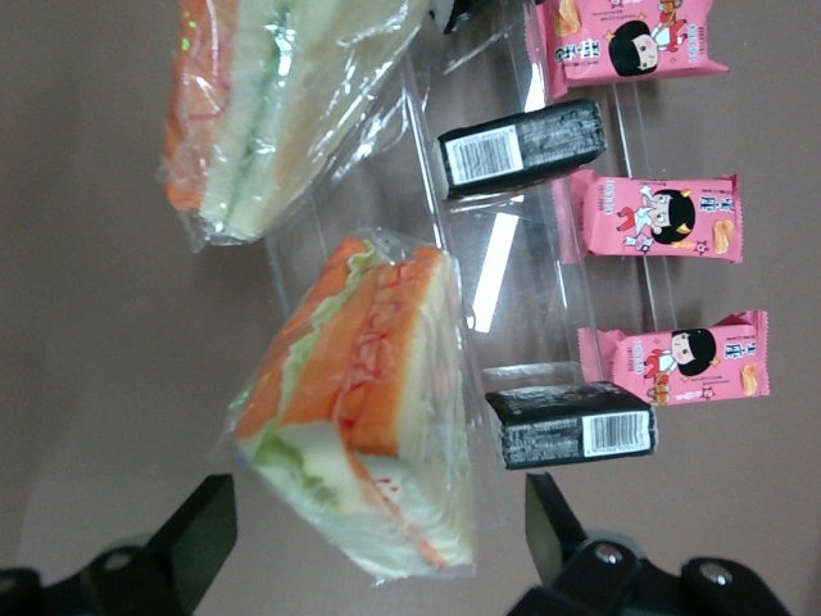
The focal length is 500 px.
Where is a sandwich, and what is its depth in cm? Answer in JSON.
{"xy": [352, 410], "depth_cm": 11.5}
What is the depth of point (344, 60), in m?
0.147
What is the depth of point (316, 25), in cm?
13.1
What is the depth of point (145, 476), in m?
0.368
